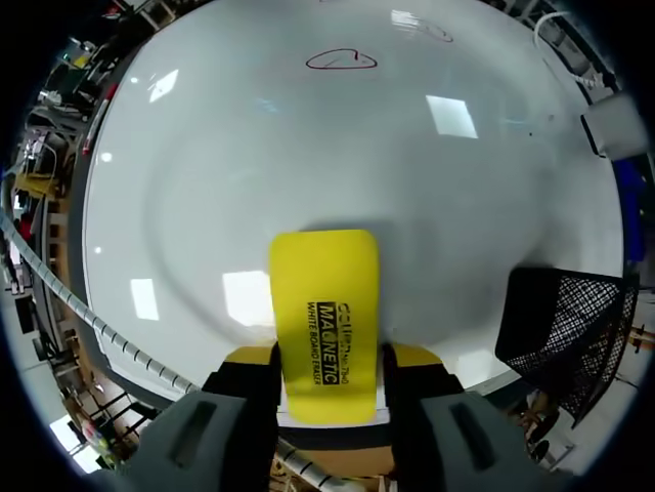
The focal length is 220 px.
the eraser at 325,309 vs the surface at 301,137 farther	The surface at 301,137
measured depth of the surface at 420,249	118 millimetres
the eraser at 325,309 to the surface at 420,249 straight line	64 millimetres
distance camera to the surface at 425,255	118 millimetres
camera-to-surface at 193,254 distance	125 millimetres
